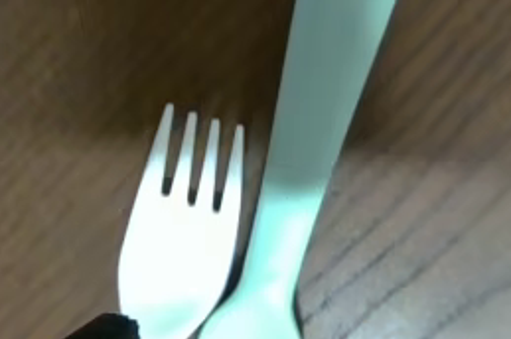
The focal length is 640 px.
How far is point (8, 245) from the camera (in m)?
0.157
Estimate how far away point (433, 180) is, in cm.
14.8
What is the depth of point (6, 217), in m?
0.156
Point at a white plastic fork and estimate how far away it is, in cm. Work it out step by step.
Position in the image: (180, 233)
Edge pixels: (118, 292), (206, 315)
Size in the image = sqrt((206 - 118)**2 + (315 - 292)**2) = 91 px
Real size ~ 2.2 cm
Distance from the camera = focal length * real size / size in the image = 640 * 2.2 / 91 = 15.5 cm
